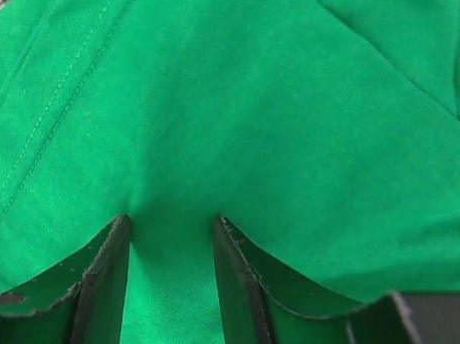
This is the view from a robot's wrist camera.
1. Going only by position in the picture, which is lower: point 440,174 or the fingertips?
the fingertips
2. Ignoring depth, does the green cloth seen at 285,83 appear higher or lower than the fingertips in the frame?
higher
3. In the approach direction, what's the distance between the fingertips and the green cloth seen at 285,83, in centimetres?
3.3
